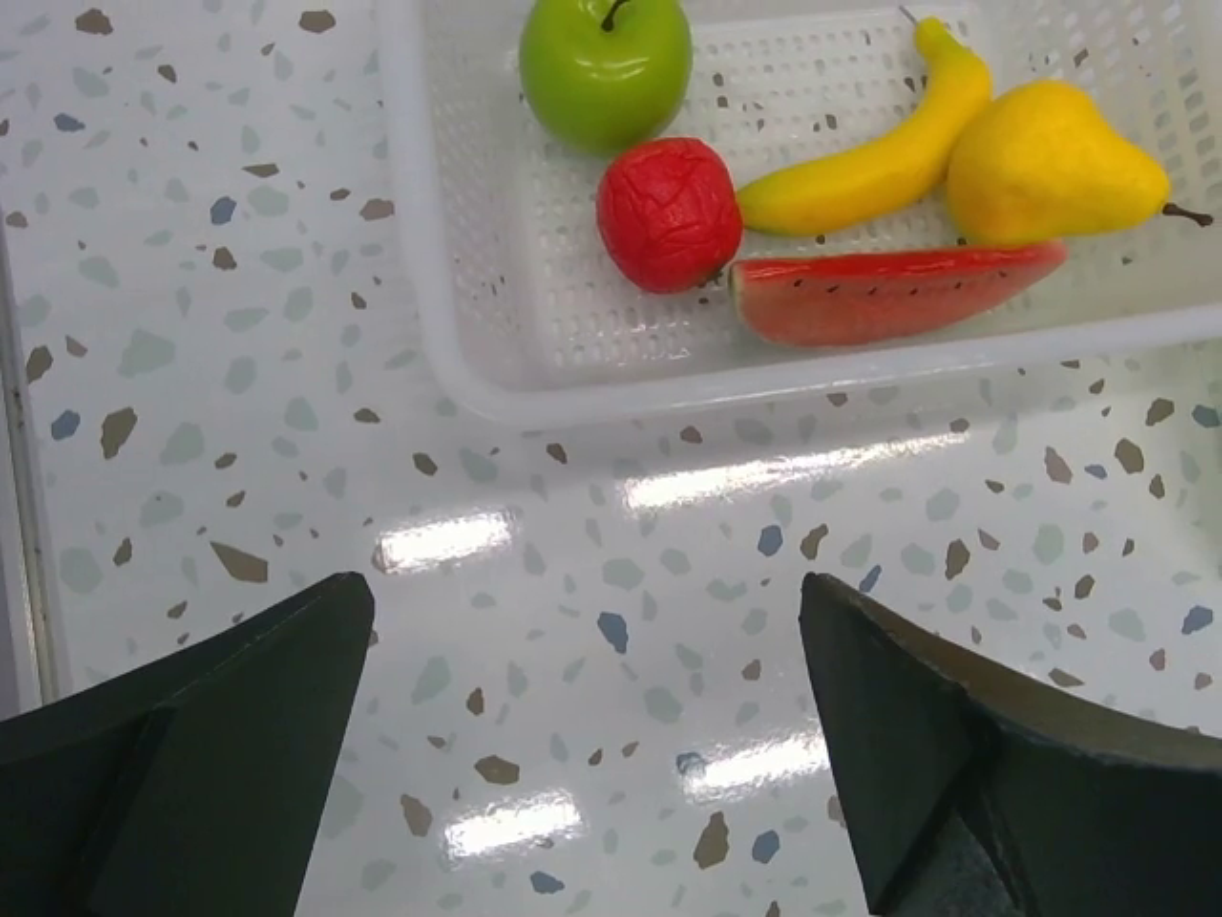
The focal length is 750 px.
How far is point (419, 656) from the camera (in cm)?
35.5
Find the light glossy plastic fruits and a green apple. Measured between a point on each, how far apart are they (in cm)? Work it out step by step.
Light glossy plastic fruits: at (669, 211), depth ~ 31.8 cm
Green apple: at (606, 67), depth ~ 32.2 cm
Gap across the image ~ 7.0 cm
Depth gap = 32.2 - 31.8 = 0.4 cm
Total distance = sqrt(gap across the image**2 + depth gap**2) = sqrt(7.0**2 + 0.4**2) = 7.0 cm
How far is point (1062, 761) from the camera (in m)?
0.063
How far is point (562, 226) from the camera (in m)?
0.383
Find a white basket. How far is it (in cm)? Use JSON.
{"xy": [497, 392], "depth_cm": 26.8}
